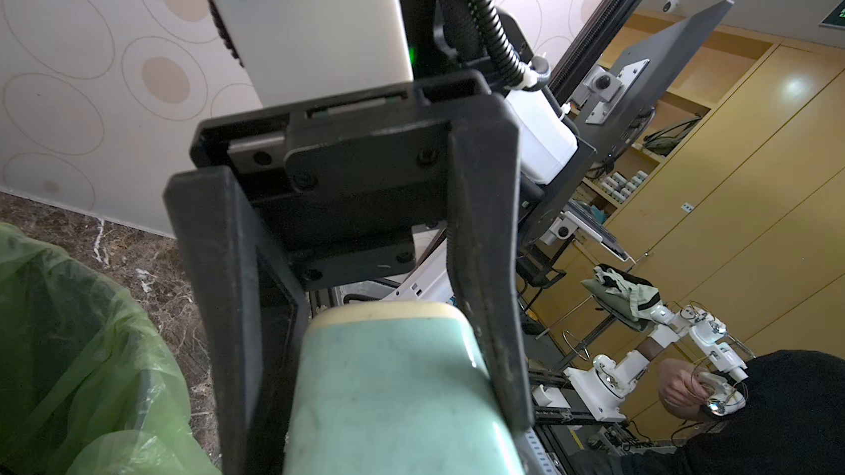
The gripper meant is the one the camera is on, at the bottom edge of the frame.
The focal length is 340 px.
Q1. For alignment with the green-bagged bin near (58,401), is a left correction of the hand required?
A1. yes

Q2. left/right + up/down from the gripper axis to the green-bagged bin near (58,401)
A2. 20.6 centimetres to the left and 6.4 centimetres down

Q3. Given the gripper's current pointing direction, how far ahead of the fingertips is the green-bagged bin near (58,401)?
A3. about 8.5 centimetres

